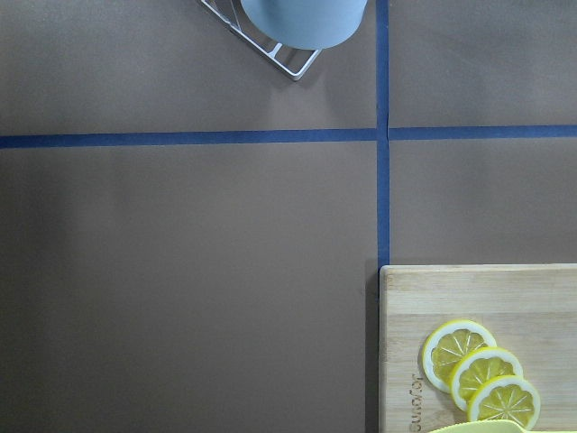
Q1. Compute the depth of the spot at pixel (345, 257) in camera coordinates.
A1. Along the camera's viewing axis, the spot at pixel (345, 257) is 34.2 cm out.

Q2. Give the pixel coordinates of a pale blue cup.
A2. (302, 23)

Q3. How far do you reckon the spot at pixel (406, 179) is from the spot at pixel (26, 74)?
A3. The 3D distance between the spot at pixel (406, 179) and the spot at pixel (26, 74) comes to 31.8 cm.

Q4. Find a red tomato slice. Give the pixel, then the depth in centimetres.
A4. The camera can't see the red tomato slice from here.

